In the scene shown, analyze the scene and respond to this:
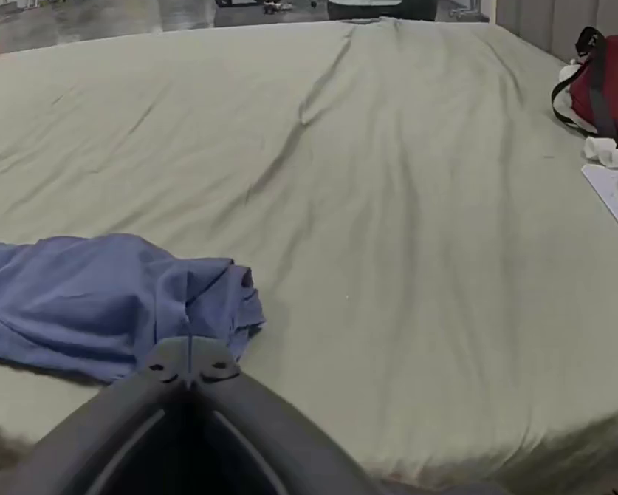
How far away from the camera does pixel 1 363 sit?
0.855 feet

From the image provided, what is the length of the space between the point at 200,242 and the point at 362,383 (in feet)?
0.655

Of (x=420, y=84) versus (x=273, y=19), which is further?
(x=273, y=19)

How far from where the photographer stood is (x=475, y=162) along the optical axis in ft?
1.665

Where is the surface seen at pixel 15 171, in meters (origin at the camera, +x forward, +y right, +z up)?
(0.467, -0.399, 0.094)

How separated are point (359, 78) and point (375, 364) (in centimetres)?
56.9

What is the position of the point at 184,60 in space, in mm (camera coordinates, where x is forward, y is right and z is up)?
(829, -265, 413)

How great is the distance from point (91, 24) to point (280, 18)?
2.269 m

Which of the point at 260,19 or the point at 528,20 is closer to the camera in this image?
the point at 528,20

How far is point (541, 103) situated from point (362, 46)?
42.7cm

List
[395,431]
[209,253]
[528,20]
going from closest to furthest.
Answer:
[395,431], [209,253], [528,20]

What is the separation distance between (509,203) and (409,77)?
1.245 ft

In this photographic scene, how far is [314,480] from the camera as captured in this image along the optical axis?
7.4 centimetres

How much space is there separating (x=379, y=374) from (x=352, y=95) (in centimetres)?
49.1

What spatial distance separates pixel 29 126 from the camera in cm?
57.9

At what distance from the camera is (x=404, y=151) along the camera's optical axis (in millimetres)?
523

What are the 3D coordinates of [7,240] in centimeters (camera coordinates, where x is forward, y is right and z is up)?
(36.5, -31.6, -0.4)

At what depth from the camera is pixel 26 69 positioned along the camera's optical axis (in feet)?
2.834

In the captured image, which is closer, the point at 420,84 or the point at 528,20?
the point at 420,84

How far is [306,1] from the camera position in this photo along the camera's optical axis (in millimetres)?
3521

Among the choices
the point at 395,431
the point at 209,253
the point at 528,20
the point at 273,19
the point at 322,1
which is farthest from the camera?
the point at 322,1

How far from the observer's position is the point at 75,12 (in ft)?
13.866

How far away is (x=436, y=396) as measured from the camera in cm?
28.6
